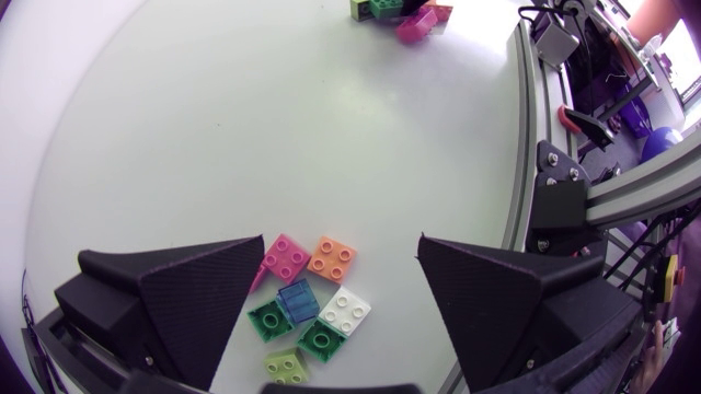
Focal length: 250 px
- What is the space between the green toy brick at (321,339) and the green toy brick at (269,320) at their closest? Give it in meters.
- ~0.009 metres
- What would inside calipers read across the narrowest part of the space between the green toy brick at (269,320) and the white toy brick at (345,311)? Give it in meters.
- ~0.023 metres
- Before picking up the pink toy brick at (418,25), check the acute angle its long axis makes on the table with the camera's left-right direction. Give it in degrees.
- ~52°
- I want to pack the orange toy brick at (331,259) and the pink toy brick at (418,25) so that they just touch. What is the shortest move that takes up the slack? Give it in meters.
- ~0.252 metres
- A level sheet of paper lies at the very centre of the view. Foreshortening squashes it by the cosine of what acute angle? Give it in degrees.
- ~13°
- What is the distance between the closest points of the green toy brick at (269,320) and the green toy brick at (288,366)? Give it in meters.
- ~0.014 metres
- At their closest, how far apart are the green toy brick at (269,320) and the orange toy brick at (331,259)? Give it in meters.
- ~0.039 metres
